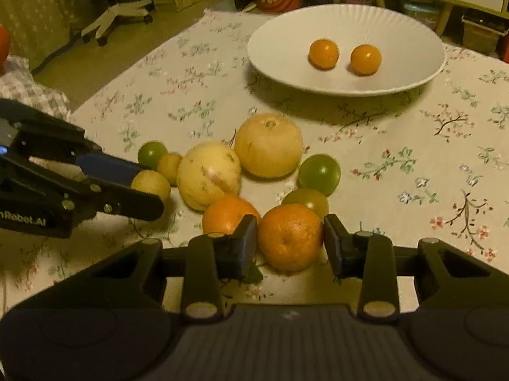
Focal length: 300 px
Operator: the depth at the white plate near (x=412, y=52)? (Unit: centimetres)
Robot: 30.4 centimetres.
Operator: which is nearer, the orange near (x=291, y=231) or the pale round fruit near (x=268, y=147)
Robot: The orange.
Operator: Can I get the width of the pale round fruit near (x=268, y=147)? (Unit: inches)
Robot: 2.0 inches.
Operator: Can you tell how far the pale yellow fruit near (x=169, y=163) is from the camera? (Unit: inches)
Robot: 8.9 inches.
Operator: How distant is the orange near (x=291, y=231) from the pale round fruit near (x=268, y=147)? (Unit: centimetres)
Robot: 8.1 centimetres.
